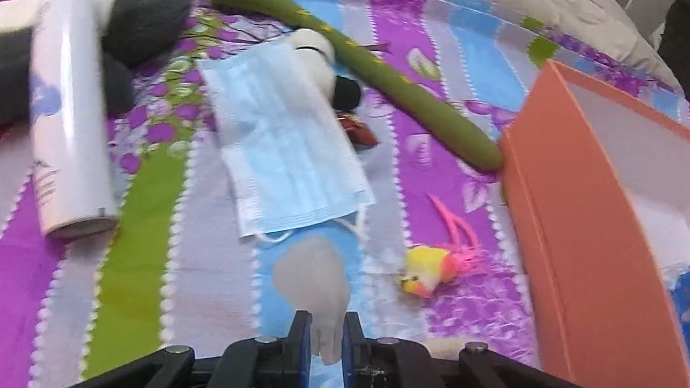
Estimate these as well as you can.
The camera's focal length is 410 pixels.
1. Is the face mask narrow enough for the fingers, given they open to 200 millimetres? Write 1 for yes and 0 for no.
1
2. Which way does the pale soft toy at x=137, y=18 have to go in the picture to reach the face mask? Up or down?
down
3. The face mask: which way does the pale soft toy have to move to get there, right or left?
right
